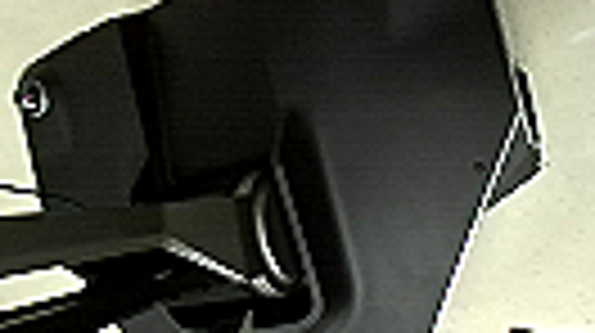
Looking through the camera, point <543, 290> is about 0.63 meters away.
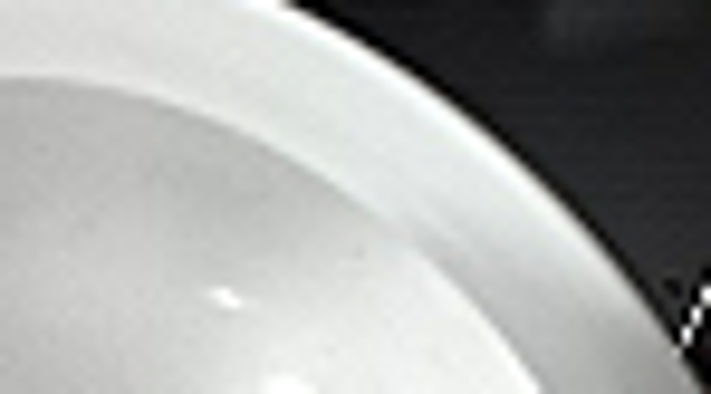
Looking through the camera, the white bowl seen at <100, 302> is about 0.18 meters away.
